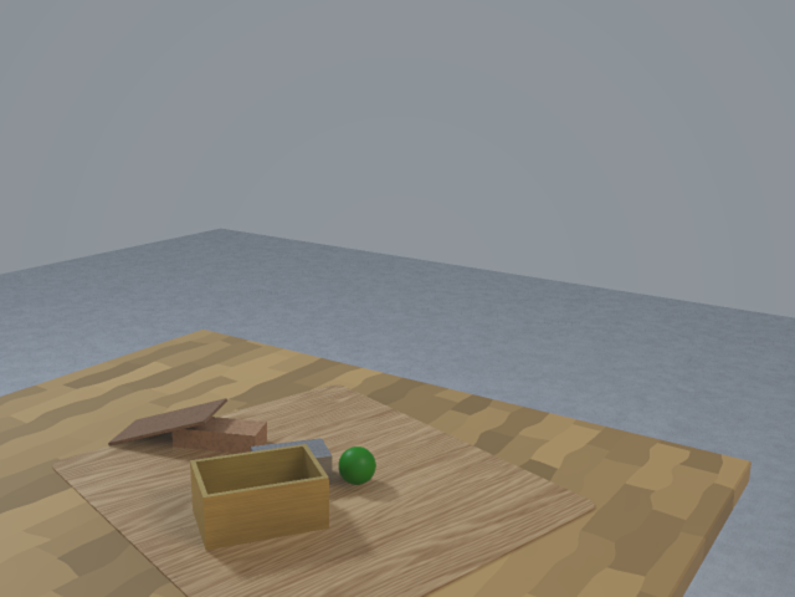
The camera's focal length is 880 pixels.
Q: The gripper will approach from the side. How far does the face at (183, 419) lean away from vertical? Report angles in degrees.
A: 73
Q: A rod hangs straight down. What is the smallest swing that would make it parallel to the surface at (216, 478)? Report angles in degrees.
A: 0
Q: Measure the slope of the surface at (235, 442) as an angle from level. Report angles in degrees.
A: 90
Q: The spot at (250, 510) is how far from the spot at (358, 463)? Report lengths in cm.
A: 14.1
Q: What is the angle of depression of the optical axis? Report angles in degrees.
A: 15
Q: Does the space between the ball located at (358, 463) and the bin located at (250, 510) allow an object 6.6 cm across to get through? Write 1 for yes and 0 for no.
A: 0
